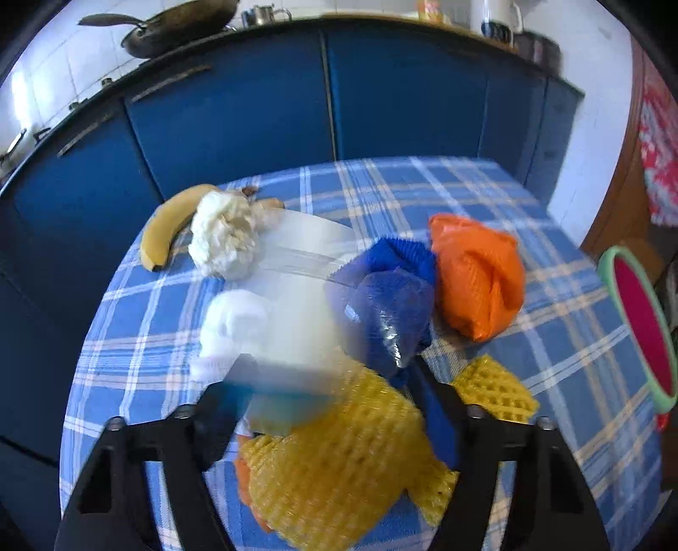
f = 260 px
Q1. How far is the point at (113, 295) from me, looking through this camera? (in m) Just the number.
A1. 0.220

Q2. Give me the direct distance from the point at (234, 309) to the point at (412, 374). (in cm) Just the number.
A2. 9.0

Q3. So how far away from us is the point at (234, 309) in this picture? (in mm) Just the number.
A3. 125

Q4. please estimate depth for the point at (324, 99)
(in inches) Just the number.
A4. 16.2

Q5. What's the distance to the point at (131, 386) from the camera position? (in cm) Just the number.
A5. 15.0

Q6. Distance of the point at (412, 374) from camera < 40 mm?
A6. No

